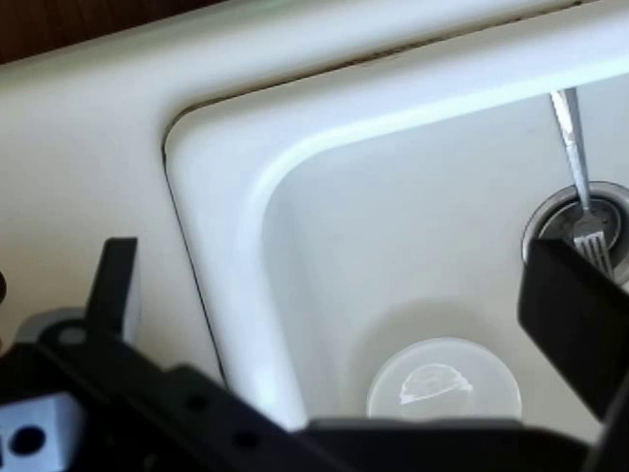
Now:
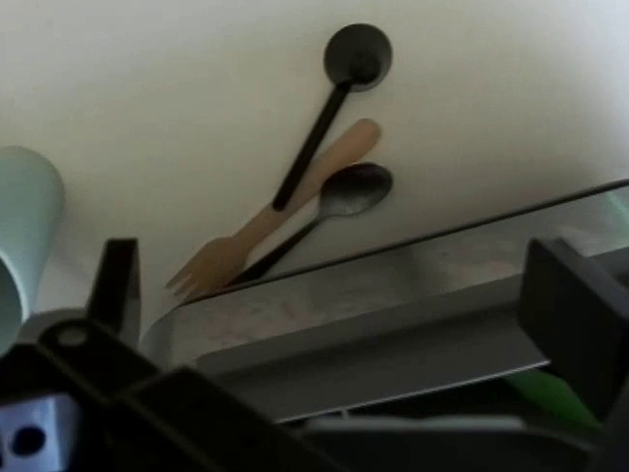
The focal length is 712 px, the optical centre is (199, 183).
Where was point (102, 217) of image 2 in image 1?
out of view
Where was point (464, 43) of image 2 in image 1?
[60, 282]
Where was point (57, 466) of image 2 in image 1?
on the gripper
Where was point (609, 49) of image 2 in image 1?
[170, 296]
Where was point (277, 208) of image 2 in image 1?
out of view
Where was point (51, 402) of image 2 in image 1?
on the gripper
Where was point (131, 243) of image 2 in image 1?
on the gripper
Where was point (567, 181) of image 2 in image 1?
hidden
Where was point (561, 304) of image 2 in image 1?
on the gripper
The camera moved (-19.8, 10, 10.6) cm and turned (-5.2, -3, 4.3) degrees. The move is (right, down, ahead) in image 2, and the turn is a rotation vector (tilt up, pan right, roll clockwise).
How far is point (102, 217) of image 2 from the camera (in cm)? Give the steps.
In image 1: out of view, so can't triangulate
Depth ≈ 41.8 cm
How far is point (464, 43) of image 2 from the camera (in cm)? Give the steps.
In image 1: (60, 282)
Lens distortion: small
Without the rotation = (60, 282) rotated by (5.2, 3, -4.3) degrees = (105, 225)
Shift in x = 105 - 464 = -359 px
Pixels from centre = 105 - 199 = -94 px
Depth = (focal length * move right - pixels from centre * move ahead) / shift = (712 * (-19.8) - (-94) * 10.6) / (-359) = (-14097.6 - (-996.4)) / (-359) = -13101.2 / (-359) = 36.5 cm
